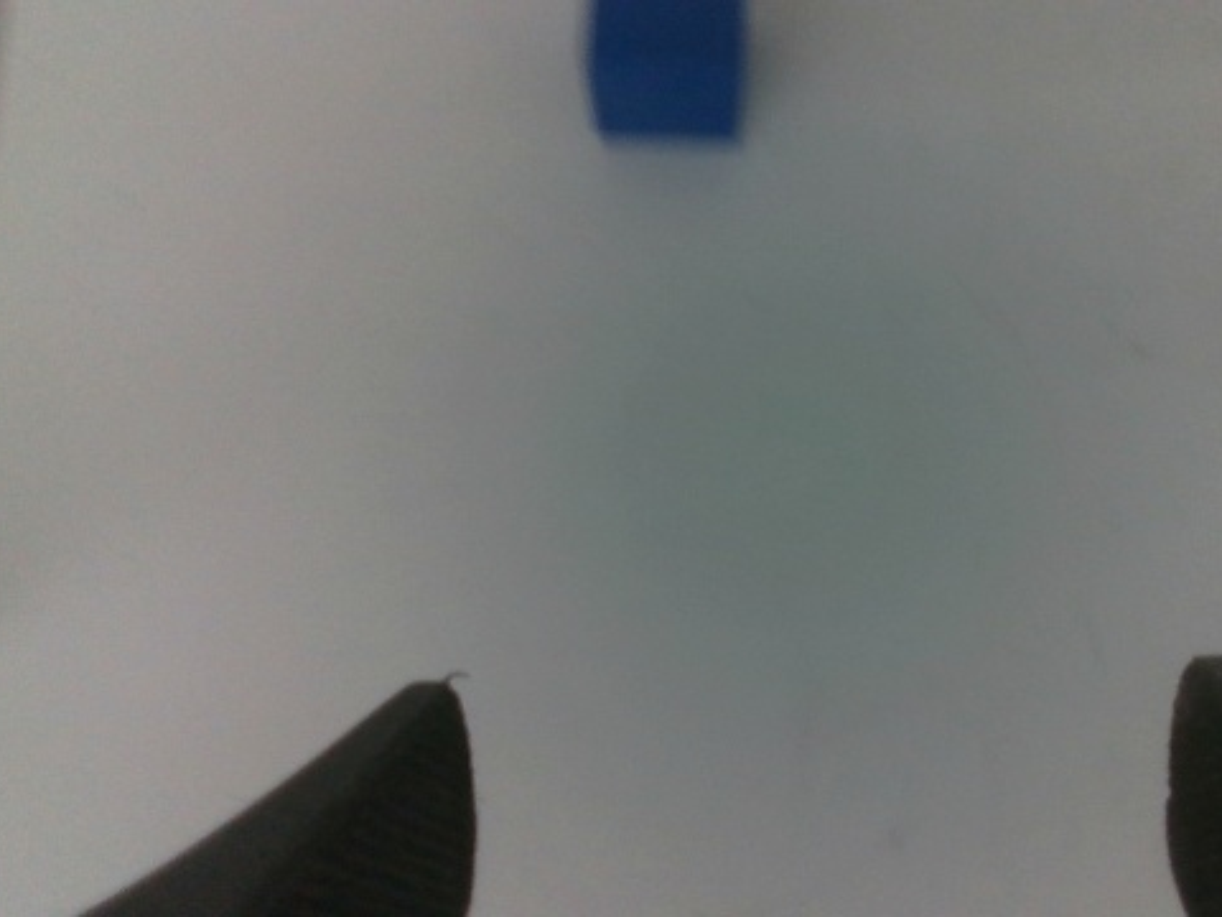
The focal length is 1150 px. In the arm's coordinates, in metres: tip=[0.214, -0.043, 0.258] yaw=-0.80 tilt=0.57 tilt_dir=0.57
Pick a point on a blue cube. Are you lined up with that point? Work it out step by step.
Blue cube: at (665, 42)
Spot straight below the gripper: (703, 707)
Gap right in the picture ≈ -0.011 m
Gap up in the picture ≈ 0.198 m
Picture right, in the arm's axes = (cos(yaw), sin(yaw)) = (cos(-0.80), sin(-0.80)) = (0.697, -0.717)
Picture up, in the arm's axes = (-sin(yaw), cos(yaw)) = (0.717, 0.697)
Move = gap right * picture right + gap up * picture up = -0.011 * (0.697, -0.717) + 0.198 * (0.717, 0.697) = (0.134, 0.146) m
Goal = tip + move = (0.214, -0.043) + (0.134, 0.146) = (0.348, 0.103) m
Distance to move = sqrt(0.134^2 + 0.146^2) = 0.198 m
Lined up (within 0.02 m)? 0.198 >= 0.02, so no
